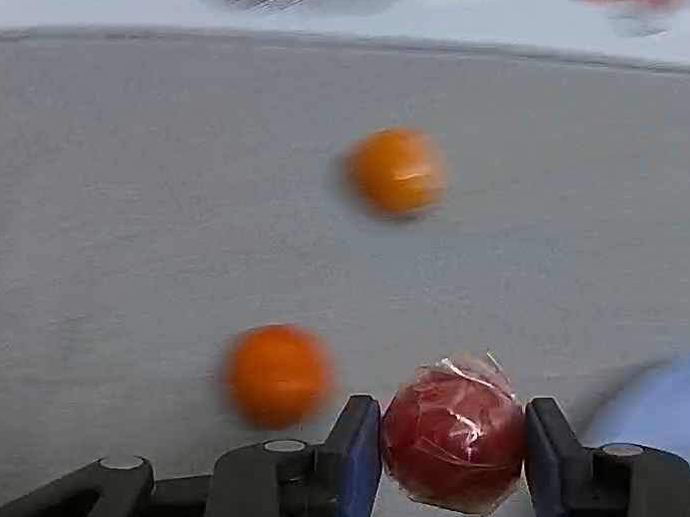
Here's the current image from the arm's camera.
Operator: Would the small orange fruit located at 275,376 have to move rightward in the image to sit directly above or below the red fruit located at 454,426?
Robot: yes
Operator: Taking error as where the robot ended minus where it should be, in image x increasing rightward: if it should be at the red fruit located at 454,426 but ended at the small orange fruit located at 275,376, is the error positive or negative?
Robot: negative
Operator: If depth is the z coordinate along the optical axis, pointing away from the lens, is the depth of the small orange fruit located at 275,376 lower than that of the red fruit located at 454,426?
Robot: no
